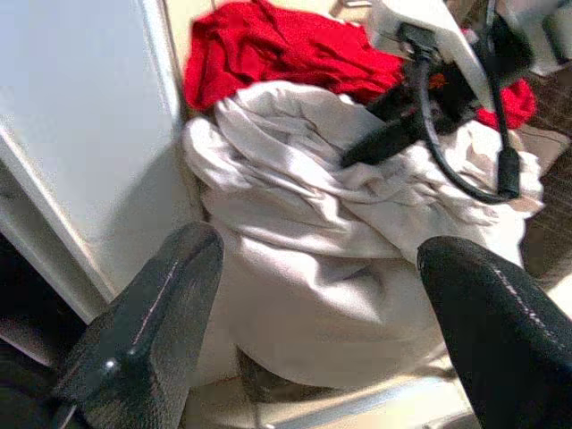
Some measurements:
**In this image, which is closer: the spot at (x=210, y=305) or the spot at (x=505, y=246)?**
spot at (x=210, y=305)

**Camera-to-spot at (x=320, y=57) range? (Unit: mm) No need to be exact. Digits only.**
379

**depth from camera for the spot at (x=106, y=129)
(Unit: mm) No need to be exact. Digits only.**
316

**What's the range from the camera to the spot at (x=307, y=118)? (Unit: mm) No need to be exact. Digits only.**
288

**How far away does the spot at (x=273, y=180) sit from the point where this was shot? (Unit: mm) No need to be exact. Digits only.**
280

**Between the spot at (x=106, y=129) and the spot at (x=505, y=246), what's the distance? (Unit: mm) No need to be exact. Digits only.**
347

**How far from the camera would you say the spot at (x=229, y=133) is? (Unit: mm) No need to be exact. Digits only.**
286

